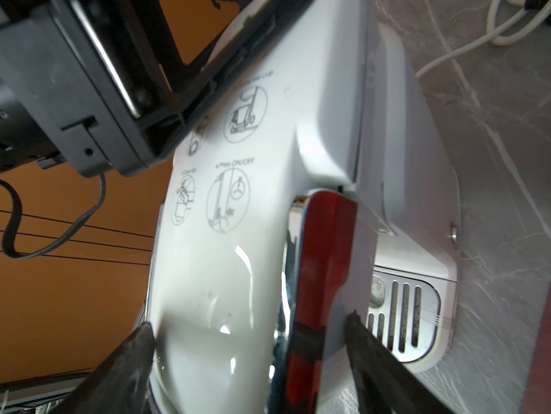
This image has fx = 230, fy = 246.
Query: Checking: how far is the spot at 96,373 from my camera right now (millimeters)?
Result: 62 millimeters
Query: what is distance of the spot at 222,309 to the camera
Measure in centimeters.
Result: 7.8 centimeters
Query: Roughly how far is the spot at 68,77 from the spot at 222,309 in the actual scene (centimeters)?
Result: 8.4 centimeters
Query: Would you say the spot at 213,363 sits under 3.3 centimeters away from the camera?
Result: no
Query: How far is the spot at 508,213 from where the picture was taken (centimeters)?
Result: 22.2 centimeters
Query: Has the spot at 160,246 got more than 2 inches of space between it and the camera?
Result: yes
